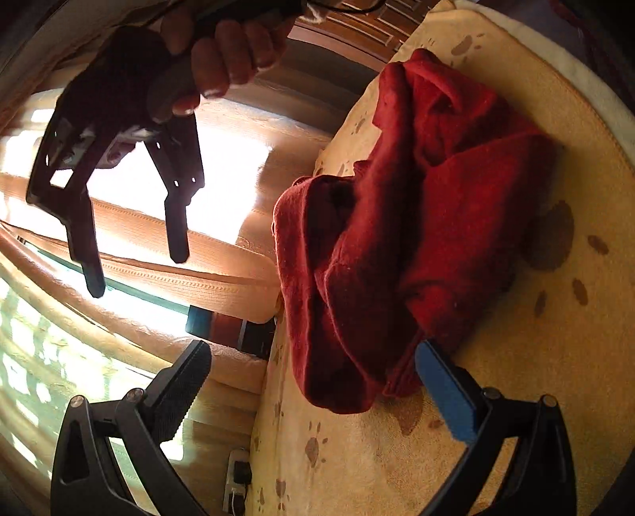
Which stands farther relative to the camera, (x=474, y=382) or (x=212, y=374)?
(x=212, y=374)

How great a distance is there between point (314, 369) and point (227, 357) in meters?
0.403

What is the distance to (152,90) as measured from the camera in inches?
3.45

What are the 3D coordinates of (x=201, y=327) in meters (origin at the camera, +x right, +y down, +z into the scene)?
(-0.277, 0.141, 0.555)

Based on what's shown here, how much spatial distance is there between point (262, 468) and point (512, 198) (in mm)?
580

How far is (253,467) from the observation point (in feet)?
1.444

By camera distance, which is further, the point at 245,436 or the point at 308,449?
the point at 245,436

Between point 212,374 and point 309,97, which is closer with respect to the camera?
point 212,374

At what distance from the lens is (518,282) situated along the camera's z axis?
9.8 centimetres

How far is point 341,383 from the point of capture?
19.2 centimetres

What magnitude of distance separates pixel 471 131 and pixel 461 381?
0.149 meters

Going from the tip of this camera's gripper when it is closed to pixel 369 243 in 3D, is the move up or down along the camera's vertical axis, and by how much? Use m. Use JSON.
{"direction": "up", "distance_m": 0.053}

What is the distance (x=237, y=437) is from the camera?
0.515 metres

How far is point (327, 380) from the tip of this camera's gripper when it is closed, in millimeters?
87

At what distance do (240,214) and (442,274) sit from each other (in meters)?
0.634

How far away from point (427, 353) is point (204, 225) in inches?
25.81

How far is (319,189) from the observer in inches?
9.46

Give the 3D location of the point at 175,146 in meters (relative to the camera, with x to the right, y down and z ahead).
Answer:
(-0.108, -0.098, 0.152)

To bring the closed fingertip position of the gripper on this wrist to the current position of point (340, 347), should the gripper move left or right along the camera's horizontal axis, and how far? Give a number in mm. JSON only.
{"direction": "right", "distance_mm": 24}

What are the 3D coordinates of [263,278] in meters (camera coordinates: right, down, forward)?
(-0.113, 0.017, 0.556)

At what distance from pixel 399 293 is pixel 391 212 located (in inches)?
2.14

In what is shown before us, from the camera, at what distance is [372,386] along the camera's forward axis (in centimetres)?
15.9

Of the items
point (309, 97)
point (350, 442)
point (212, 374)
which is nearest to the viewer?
point (350, 442)

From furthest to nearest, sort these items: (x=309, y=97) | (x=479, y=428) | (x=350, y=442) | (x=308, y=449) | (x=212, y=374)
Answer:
(x=309, y=97) → (x=212, y=374) → (x=308, y=449) → (x=350, y=442) → (x=479, y=428)

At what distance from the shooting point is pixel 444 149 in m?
0.136

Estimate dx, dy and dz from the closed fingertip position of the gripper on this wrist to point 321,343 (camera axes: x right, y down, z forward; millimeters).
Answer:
(7, 26, 69)

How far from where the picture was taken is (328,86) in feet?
2.573
